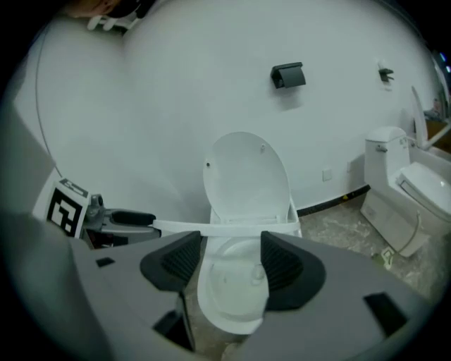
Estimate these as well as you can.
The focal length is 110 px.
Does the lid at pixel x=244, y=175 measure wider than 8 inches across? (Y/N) Y
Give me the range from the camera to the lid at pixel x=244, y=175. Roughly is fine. 17 inches
